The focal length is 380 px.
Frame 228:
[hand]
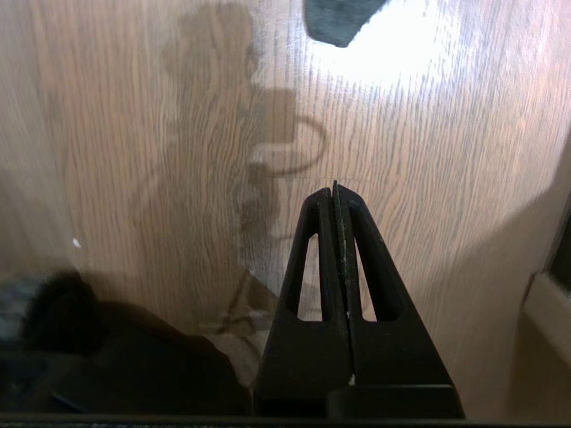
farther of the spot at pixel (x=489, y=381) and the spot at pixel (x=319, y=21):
The spot at pixel (x=489, y=381)
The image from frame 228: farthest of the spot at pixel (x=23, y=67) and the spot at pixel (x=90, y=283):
The spot at pixel (x=90, y=283)
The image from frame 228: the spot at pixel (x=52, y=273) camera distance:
19 inches
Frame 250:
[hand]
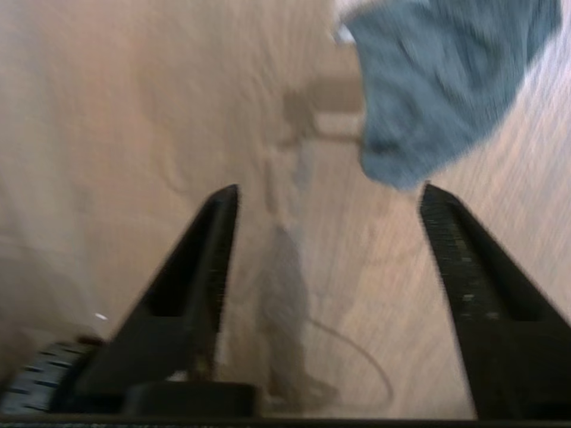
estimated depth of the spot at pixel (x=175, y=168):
15 inches
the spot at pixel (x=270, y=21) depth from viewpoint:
12 inches
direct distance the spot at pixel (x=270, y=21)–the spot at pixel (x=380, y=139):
5 inches
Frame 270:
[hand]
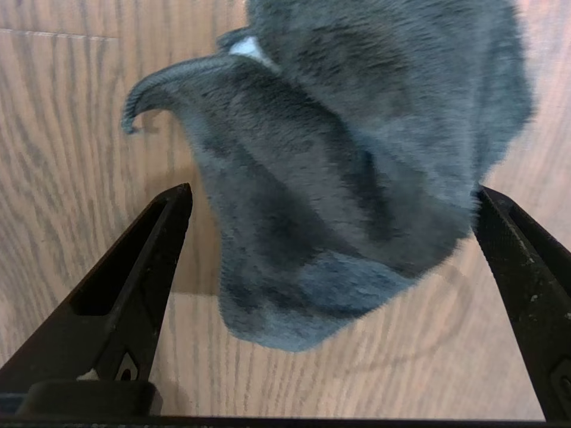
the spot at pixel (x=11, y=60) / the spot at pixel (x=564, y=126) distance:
9 inches
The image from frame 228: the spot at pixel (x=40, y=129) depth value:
17 inches
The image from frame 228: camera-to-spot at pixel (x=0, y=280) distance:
21 inches
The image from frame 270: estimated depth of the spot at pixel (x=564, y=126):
7 inches
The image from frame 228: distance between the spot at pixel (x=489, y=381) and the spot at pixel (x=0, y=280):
29 inches
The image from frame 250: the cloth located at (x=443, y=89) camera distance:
11 inches
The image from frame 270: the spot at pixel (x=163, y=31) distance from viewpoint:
6 inches
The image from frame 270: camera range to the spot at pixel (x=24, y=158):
7 inches
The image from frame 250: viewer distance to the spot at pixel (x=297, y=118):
13 inches
